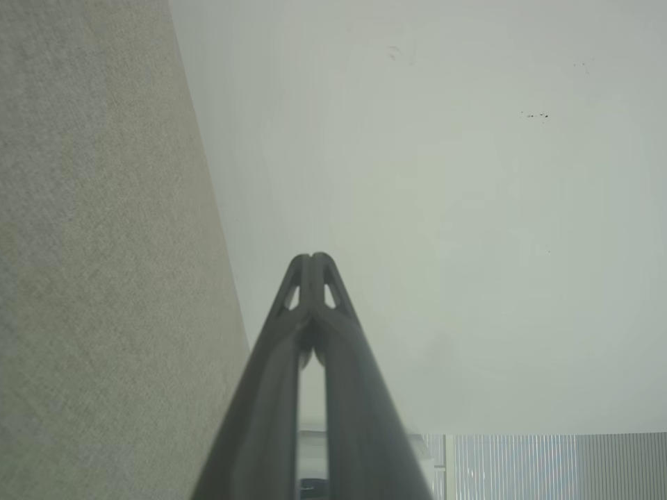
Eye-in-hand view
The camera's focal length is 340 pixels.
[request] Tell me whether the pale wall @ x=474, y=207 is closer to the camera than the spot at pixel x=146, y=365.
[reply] No.
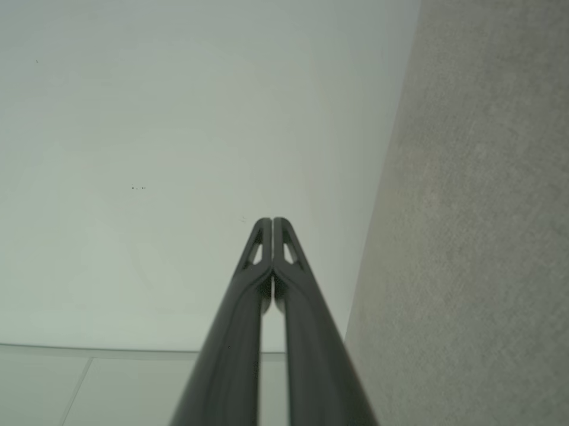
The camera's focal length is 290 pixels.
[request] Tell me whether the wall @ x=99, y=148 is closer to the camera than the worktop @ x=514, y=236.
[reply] No.
